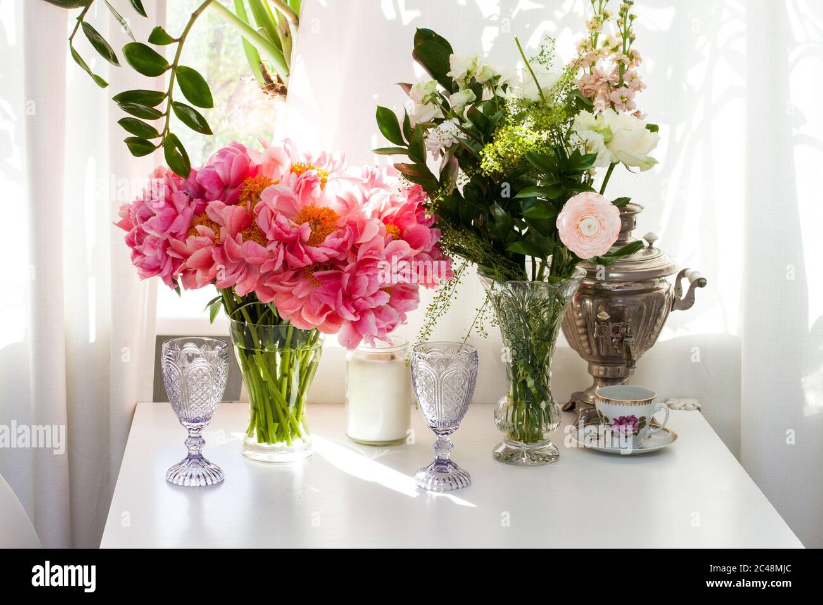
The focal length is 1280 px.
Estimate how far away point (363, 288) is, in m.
1.317
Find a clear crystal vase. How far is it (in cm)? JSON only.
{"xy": [528, 366], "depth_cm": 143.9}
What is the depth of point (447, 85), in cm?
142.2
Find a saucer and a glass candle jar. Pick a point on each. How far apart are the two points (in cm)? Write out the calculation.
Saucer: pixel (608, 448), depth ≈ 151.0 cm
Glass candle jar: pixel (378, 393), depth ≈ 152.3 cm
Gap across the image ≈ 27.8 cm
Depth gap = 152.3 − 151.0 = 1.3 cm
Straight-line distance = √(gap across the image² + depth gap²) = √(27.8² + 1.3²) = 27.8 cm
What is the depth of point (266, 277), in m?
1.327
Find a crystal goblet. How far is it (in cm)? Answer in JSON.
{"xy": [443, 405], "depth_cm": 140.1}
